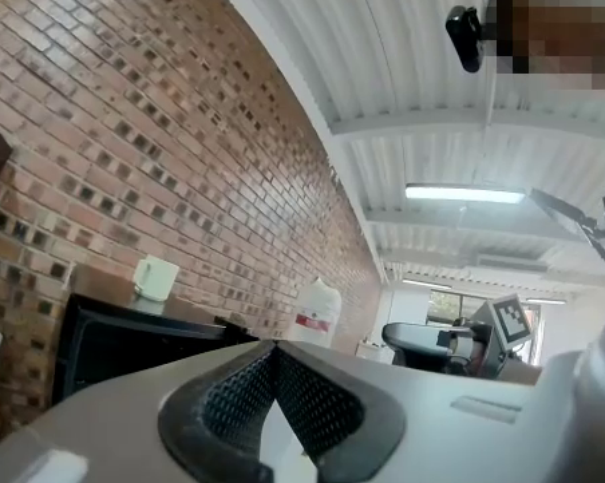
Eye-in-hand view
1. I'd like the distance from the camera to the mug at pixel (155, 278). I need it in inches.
I'd say 15.3 inches.
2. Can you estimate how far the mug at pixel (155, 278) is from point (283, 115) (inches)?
Roughly 45.7 inches.
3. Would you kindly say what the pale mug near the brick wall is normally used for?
It is normally used for drinking beverages such as coffee or tea.
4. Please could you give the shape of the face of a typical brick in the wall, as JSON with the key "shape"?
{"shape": "rectangle"}
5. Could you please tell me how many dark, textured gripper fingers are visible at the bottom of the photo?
There are two dark, textured gripper fingers.
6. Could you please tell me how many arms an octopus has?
An octopus has eight arms.
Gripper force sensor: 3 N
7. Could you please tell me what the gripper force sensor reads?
The gripper force sensor reads 3 N.
